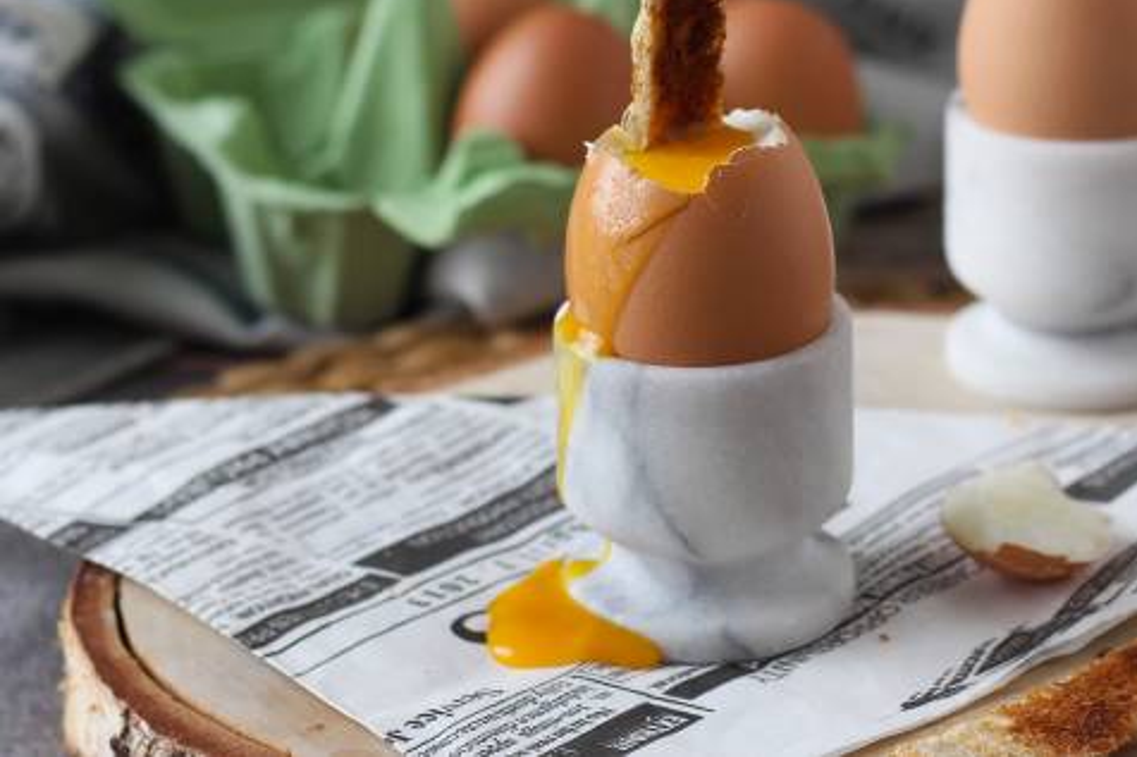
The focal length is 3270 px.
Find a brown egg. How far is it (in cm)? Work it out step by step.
Pixel: (701, 256)
Endpoints: (567, 261), (830, 251)
Apparent span = sqrt((830 - 567)**2 + (261 - 251)**2) = 263 px
Actual span ~ 4.3 cm
Depth = focal length * actual span / apparent span = 3270 * 4.3 / 263 = 53.5 cm
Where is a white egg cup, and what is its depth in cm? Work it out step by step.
Pixel: (720, 500)
Endpoints: (686, 662), (839, 299)
Apparent span = sqrt((839 - 686)**2 + (662 - 299)**2) = 394 px
Actual span ~ 6.5 cm
Depth = focal length * actual span / apparent span = 3270 * 6.5 / 394 = 53.9 cm
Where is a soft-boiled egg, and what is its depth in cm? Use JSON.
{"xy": [1078, 22], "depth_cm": 62.1}
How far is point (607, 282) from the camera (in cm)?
53.3
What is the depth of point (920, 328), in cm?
70.4
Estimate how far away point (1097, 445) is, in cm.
63.1
